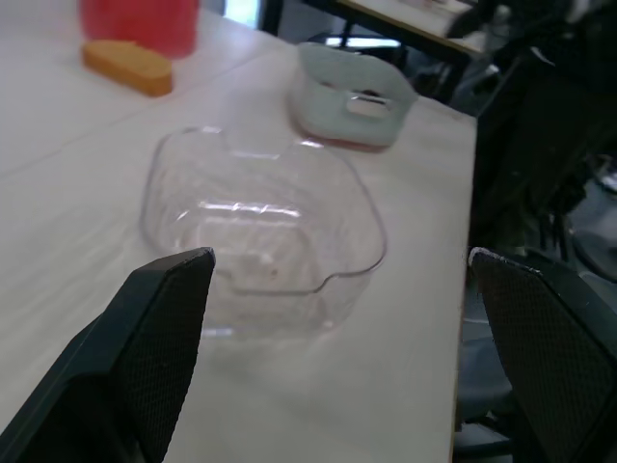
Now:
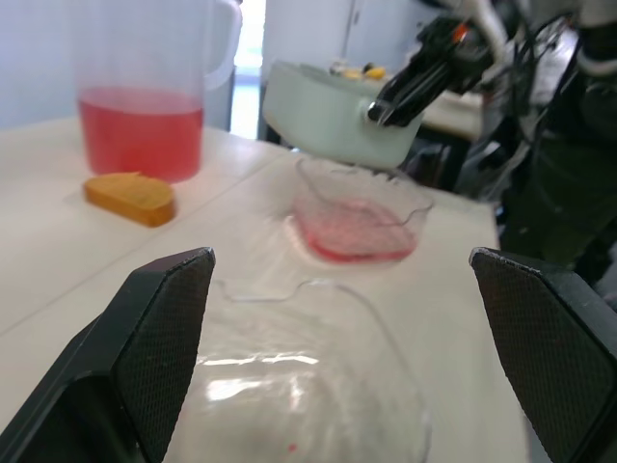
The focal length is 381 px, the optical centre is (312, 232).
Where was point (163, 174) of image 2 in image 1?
[159, 48]
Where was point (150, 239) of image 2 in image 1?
[150, 108]
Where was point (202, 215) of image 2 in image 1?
[199, 91]
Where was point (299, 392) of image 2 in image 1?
[283, 237]
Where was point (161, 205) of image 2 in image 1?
[160, 76]
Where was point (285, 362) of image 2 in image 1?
[273, 213]
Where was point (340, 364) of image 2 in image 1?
[320, 222]
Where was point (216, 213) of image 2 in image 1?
[212, 91]
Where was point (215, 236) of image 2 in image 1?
[212, 111]
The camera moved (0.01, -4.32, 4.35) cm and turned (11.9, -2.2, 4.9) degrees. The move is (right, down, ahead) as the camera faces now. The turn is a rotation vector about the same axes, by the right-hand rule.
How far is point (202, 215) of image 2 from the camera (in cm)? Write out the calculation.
Match in image 1: (199, 91)
Lens distortion: small
With the camera's turn undone = (199, 91) rotated by (-11.9, 2.2, -4.9) degrees = (212, 185)
Disparity in y = 185 - 215 = -30 px
Pixels from centre = 185 - 232 = -47 px
Depth = (focal length * move down - pixels from centre * move ahead) / disparity = (381 * (-4.32) - (-47) * 4.35) / (-30) = (-1645.92 - (-204.45)) / (-30) = -1441.47 / (-30) = 48.0 cm
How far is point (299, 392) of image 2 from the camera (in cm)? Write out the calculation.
Match in image 1: (283, 237)
Lens distortion: small
With the camera's turn undone = (283, 237) rotated by (-11.9, 2.2, -4.9) degrees = (301, 319)
Disparity in y = 319 - 392 = -73 px
Pixels from centre = 319 - 232 = 87 px
Depth = (focal length * move down - pixels from centre * move ahead) / disparity = (381 * (-4.32) - 87 * 4.35) / (-73) = (-1645.92 - 378.45) / (-73) = -2024.37 / (-73) = 27.7 cm
